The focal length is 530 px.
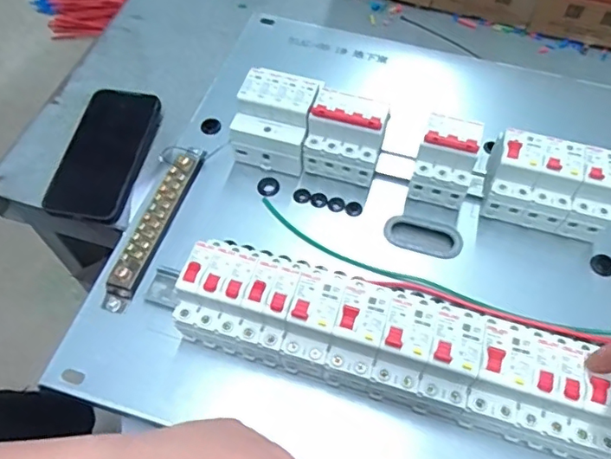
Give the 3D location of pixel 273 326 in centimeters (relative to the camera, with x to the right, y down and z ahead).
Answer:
(-2.5, 7.6, 41.5)

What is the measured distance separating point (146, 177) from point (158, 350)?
0.658 feet

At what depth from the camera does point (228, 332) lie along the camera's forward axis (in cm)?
41.4

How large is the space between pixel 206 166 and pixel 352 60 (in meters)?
0.242

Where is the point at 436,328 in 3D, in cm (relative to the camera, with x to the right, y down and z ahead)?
(9.7, 7.3, 39.2)

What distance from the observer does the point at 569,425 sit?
14.93 inches

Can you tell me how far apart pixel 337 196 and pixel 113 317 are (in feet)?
0.811

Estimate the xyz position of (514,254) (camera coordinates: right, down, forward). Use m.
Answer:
(0.208, 0.025, 0.527)

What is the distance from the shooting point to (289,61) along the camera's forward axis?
65.8cm

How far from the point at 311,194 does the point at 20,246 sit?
68.5 centimetres

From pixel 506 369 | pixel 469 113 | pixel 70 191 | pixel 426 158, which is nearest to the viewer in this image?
pixel 506 369

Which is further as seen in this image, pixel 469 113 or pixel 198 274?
pixel 469 113

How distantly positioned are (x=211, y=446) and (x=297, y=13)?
609 mm

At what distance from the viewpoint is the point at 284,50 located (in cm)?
66.9

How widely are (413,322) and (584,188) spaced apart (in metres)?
0.216

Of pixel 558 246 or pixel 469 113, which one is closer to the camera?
pixel 558 246

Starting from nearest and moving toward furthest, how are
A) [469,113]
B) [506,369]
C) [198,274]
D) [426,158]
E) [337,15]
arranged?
[506,369]
[198,274]
[426,158]
[469,113]
[337,15]

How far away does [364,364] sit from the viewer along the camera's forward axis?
1.317ft

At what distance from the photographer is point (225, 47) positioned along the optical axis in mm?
683

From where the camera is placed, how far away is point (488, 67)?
0.668m

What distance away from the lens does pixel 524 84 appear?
65.5cm

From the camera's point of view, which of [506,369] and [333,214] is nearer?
[506,369]

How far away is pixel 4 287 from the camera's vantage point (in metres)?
0.962
